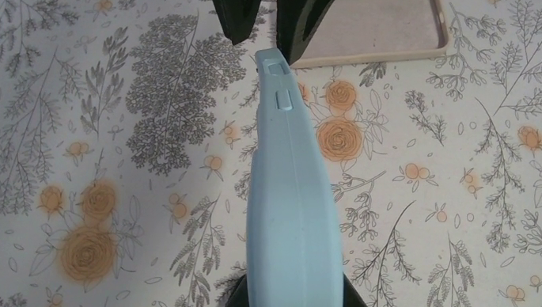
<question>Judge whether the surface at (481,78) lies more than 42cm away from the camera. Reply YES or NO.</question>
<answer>NO</answer>
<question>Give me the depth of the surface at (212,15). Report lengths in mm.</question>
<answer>I'd say 327mm.</answer>
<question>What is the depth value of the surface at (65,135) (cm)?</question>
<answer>That's 30.3cm.</answer>
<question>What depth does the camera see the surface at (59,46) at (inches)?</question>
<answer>The camera is 12.9in from the surface at (59,46).</answer>
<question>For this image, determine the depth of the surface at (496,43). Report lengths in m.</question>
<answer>Estimated at 0.303m.</answer>
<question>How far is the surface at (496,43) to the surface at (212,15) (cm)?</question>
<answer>About 26.6cm, straight-line.</answer>
